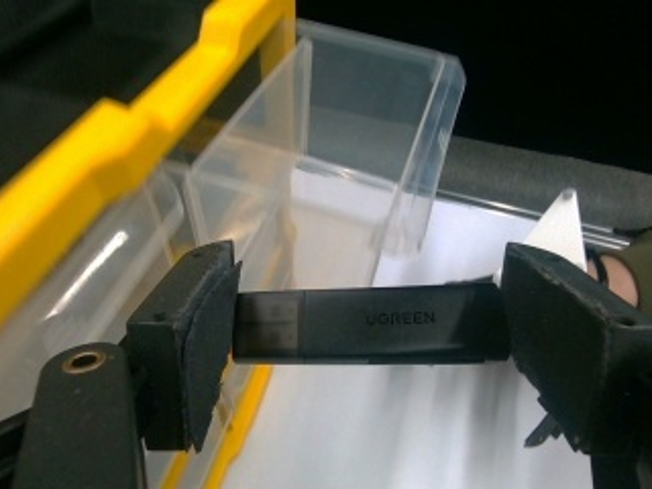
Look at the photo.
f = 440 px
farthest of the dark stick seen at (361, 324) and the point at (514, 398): the point at (514, 398)
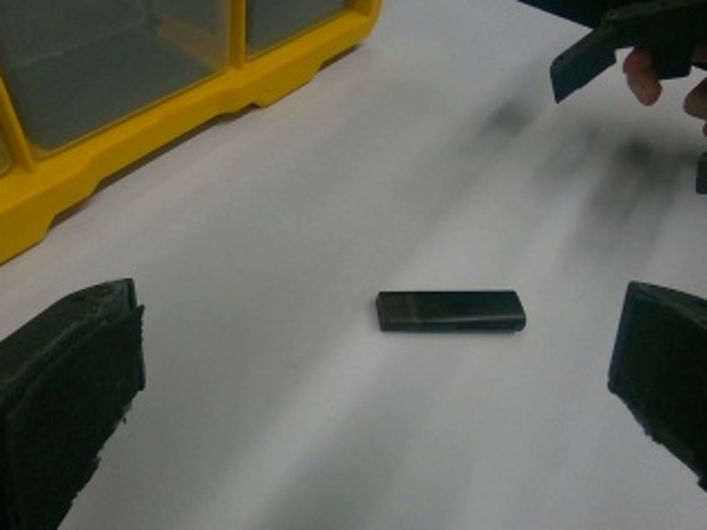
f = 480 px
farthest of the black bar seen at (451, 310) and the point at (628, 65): the point at (628, 65)
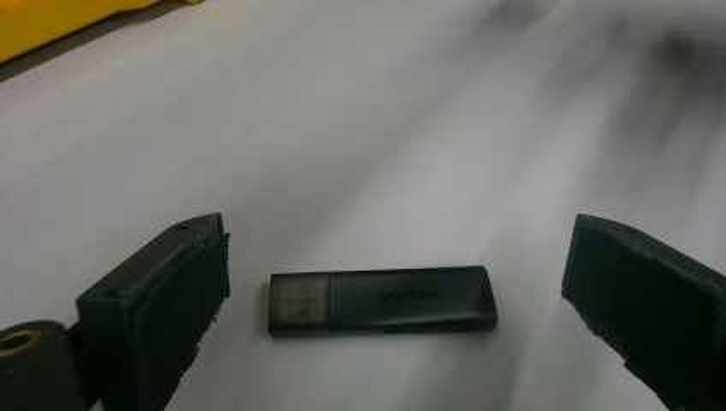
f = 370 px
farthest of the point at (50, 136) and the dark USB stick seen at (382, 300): the point at (50, 136)
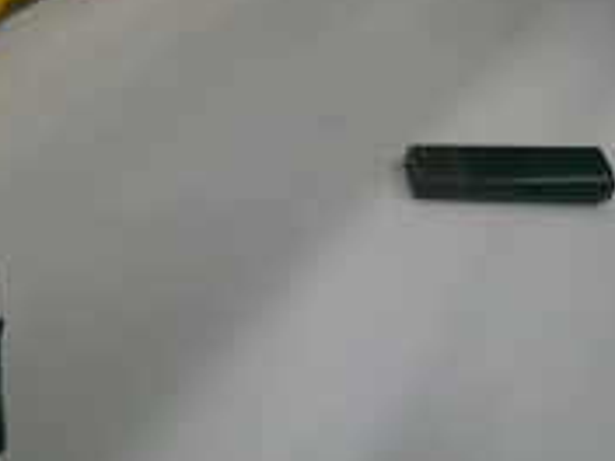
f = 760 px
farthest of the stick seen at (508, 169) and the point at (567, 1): the point at (567, 1)
